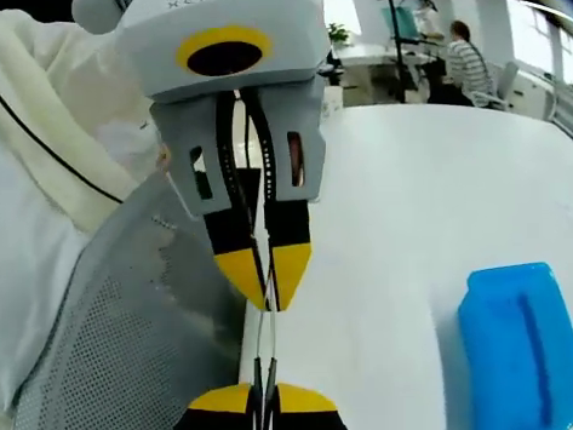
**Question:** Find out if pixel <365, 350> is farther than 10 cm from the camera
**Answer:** yep

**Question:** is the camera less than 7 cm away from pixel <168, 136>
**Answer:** nope

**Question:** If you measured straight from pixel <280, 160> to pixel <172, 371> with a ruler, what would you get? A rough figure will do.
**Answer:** 22 cm

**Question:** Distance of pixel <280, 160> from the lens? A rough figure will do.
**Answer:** 12 cm

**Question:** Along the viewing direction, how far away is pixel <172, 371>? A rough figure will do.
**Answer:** 20 cm

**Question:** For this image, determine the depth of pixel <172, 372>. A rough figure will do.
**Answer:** 20 cm

